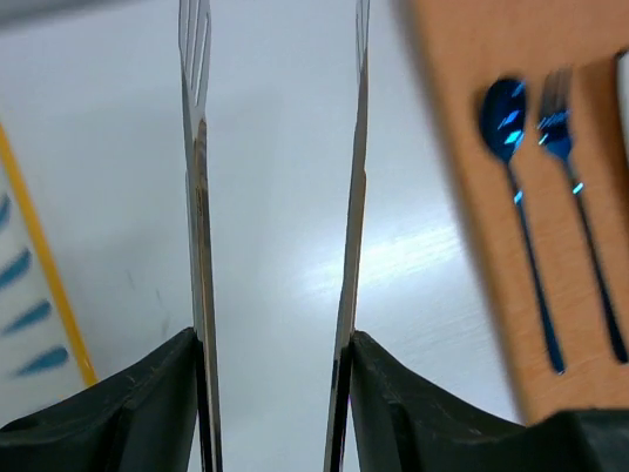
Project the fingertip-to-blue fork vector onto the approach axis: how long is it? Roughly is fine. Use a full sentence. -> The approach depth from the fingertips to the blue fork is about 20 centimetres.
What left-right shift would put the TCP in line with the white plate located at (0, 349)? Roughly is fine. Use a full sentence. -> Measured left/right from the fingertips, the white plate located at (0, 349) sits 18 centimetres to the left.
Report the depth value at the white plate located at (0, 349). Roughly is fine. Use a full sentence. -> Relative to the camera, the white plate located at (0, 349) sits at a depth of 29 centimetres.
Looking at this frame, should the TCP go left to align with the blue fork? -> no
